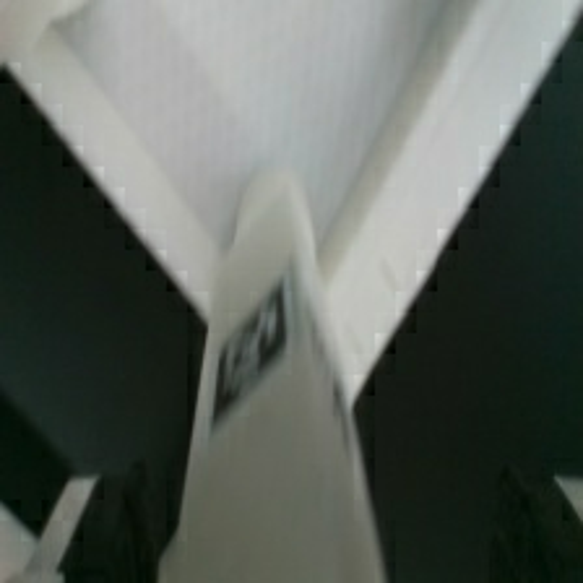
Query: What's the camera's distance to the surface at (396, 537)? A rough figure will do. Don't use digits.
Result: twenty-three centimetres
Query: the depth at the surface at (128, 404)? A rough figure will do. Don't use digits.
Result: twenty centimetres
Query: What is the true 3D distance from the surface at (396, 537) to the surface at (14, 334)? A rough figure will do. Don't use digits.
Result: twenty centimetres
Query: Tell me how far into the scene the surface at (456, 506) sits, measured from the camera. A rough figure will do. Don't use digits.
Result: twenty-three centimetres
